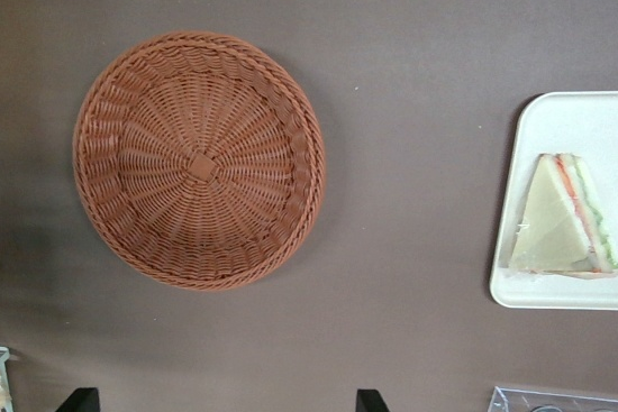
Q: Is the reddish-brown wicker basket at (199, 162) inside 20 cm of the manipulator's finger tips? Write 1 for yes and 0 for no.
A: 0
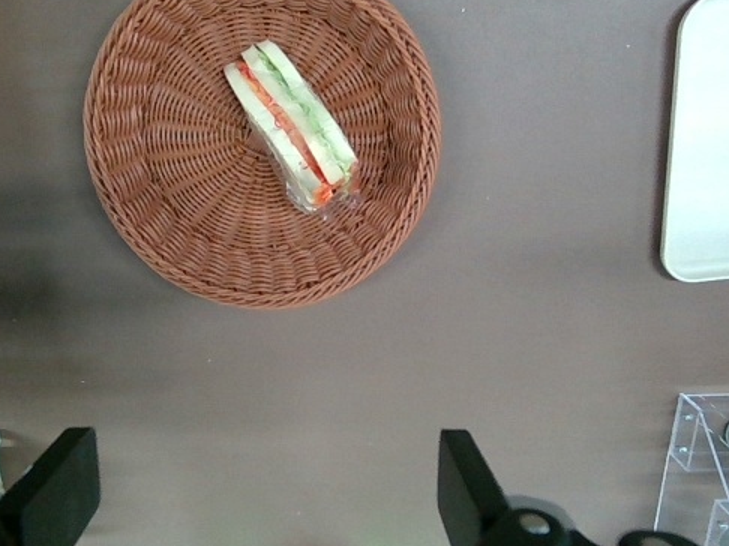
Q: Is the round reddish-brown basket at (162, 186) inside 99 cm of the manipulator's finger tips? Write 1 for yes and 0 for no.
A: 1
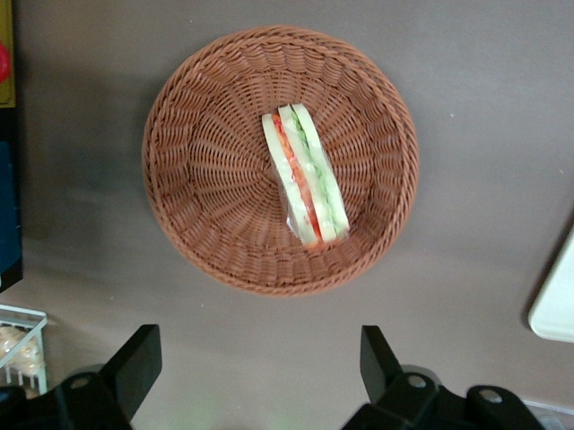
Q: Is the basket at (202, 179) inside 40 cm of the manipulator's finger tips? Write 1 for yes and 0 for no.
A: 1
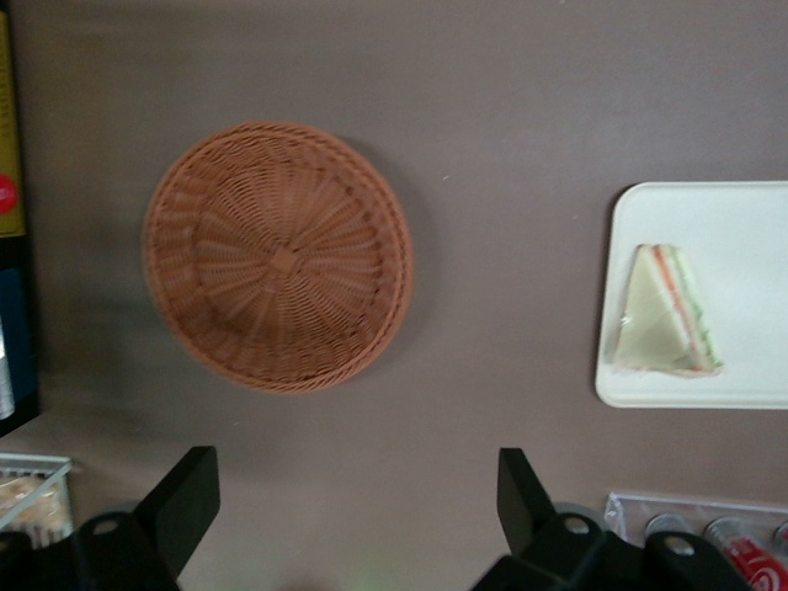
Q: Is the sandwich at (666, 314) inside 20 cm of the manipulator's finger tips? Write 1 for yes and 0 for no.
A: 0
